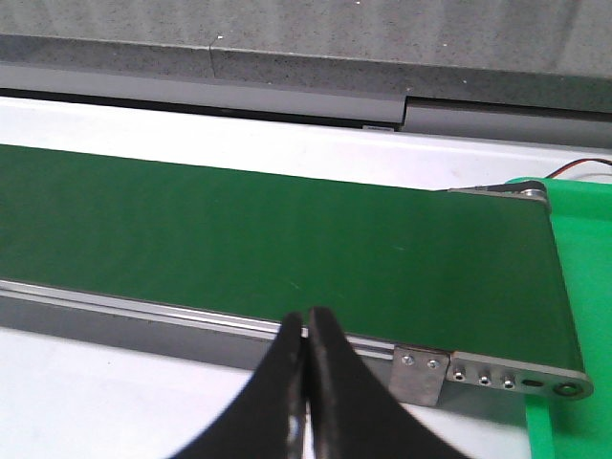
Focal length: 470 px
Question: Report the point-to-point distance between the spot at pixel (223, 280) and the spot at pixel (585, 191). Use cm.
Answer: The distance from the spot at pixel (223, 280) to the spot at pixel (585, 191) is 33.5 centimeters.

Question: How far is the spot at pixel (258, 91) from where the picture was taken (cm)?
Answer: In camera coordinates, the spot at pixel (258, 91) has a depth of 54.9 centimeters.

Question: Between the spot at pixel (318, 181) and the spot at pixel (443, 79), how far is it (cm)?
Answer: distance from the spot at pixel (443, 79) to the spot at pixel (318, 181) is roughly 18.5 centimeters

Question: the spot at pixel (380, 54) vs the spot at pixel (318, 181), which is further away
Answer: Looking at the spot at pixel (380, 54) and the spot at pixel (318, 181), the one further back is the spot at pixel (380, 54).

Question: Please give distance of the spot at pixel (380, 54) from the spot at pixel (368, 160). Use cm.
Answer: The estimated distance from the spot at pixel (368, 160) to the spot at pixel (380, 54) is 11.1 centimeters.

